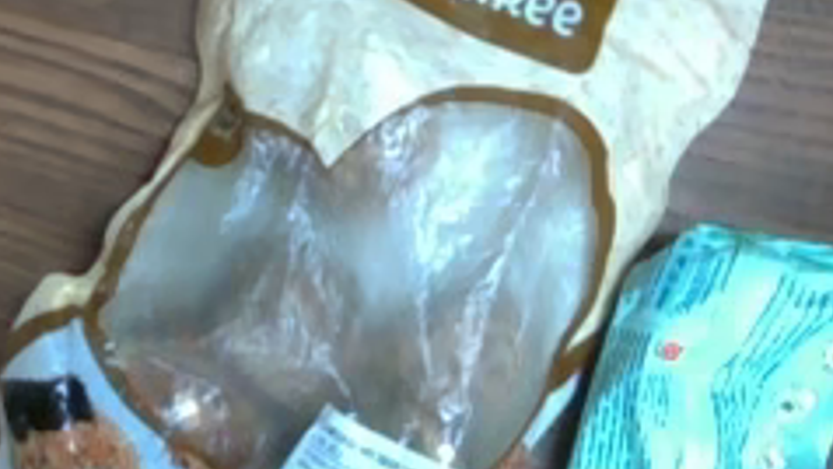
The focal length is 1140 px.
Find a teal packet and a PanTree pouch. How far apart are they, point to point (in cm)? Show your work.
Teal packet: at (757, 330), depth ≈ 28.8 cm
PanTree pouch: at (285, 379), depth ≈ 27.8 cm
Offset across the image ≈ 12.0 cm
Depth offset = 28.8 − 27.8 = 1.0 cm
Straight-line distance = √(offset across the image² + depth offset²) = √(12.0² + 1.0²) = 12.0 cm
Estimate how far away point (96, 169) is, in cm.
30.7
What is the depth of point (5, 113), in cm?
30.6
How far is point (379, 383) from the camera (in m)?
0.28
